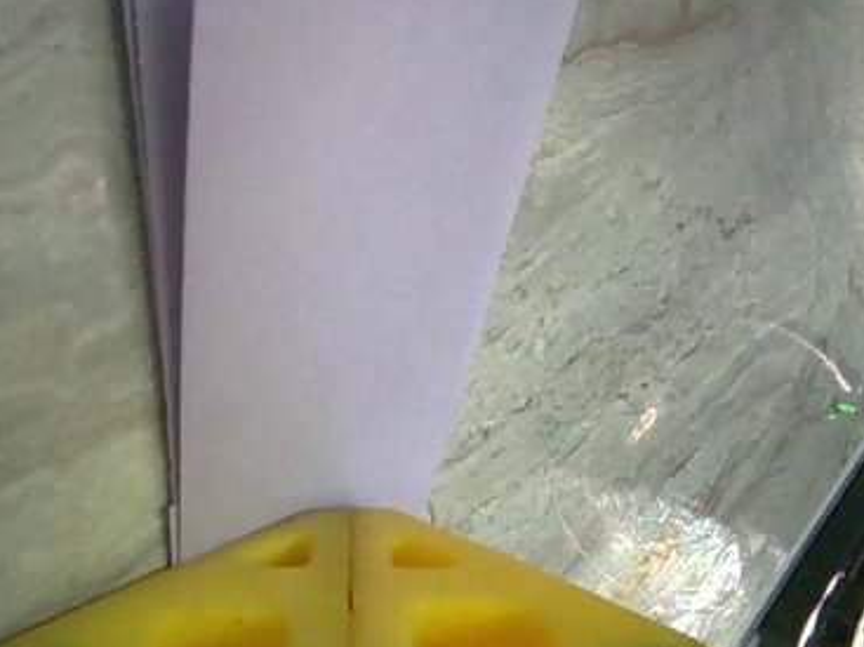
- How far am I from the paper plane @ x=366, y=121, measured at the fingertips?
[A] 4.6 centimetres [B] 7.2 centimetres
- [A] 4.6 centimetres
